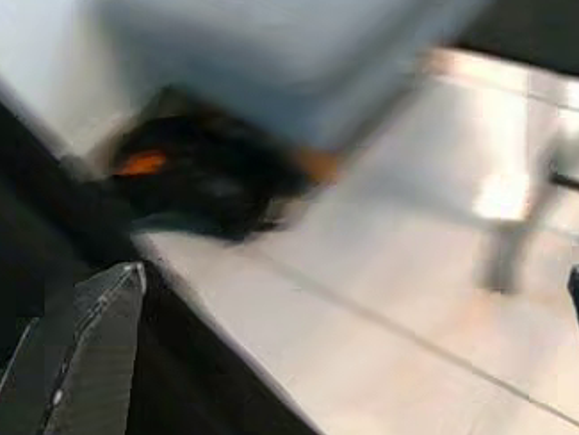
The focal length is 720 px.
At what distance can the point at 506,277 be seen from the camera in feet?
3.479

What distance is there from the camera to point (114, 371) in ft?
0.315

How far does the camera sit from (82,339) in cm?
8.7

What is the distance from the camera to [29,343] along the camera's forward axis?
0.088 metres

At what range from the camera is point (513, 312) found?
3.354 ft

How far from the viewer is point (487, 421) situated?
941 mm

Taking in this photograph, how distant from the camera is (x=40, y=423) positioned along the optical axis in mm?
77
